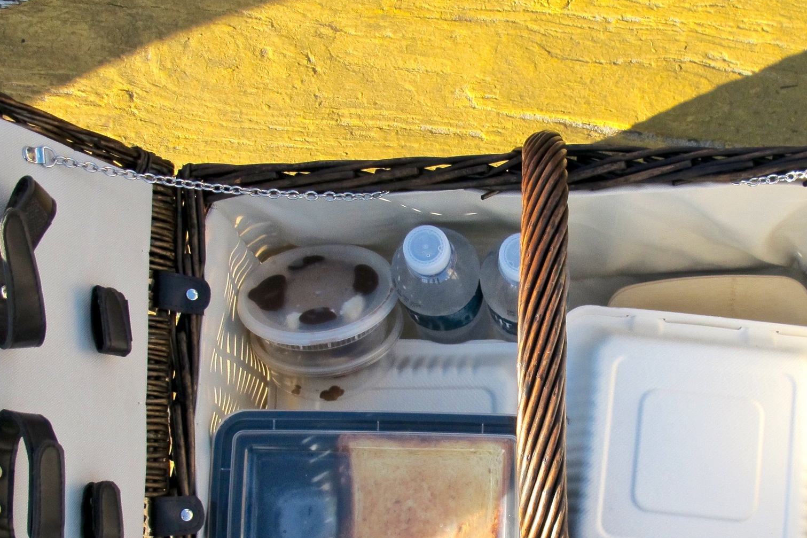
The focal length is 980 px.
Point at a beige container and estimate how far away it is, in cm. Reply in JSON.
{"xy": [726, 298], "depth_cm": 73.4}
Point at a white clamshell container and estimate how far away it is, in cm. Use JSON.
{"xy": [701, 461], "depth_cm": 69.0}
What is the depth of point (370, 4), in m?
0.833
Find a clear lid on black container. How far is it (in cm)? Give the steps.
Location: (365, 525)
Opposite edges: (210, 520), (517, 528)
Span in pixels = √((517 − 210)² + (528 − 520)²) = 307 px
Real span ≈ 21.3 cm
Depth = focal length × real span / span in pixels = 980 × 21.3 / 307 = 68.0 cm
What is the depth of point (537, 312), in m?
0.525
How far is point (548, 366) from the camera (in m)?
0.522
